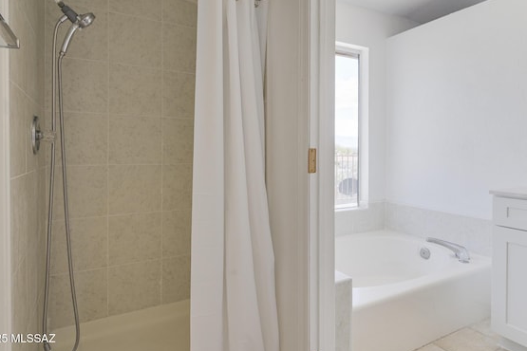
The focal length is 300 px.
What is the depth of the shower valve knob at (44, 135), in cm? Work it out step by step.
Edge pixels: (35, 115), (36, 154)
Physical size: about 18.4 cm
Apparent size = sqrt((36 - 35)^2 + (154 - 115)^2) = 39 px
Distance = focal length * physical size / apparent size = 300 * 18.4 / 39 = 141.5 cm
